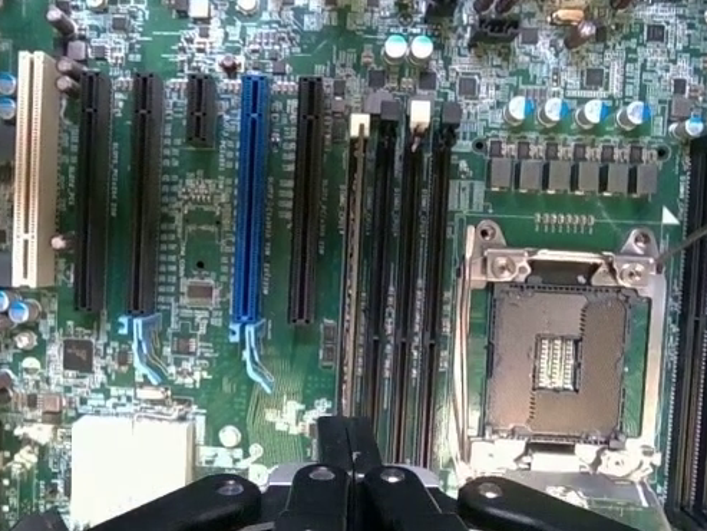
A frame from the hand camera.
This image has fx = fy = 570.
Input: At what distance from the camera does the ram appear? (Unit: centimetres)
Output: 21.1 centimeters
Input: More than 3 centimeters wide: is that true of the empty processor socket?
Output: yes
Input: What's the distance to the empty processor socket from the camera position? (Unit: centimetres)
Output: 20.9 centimeters
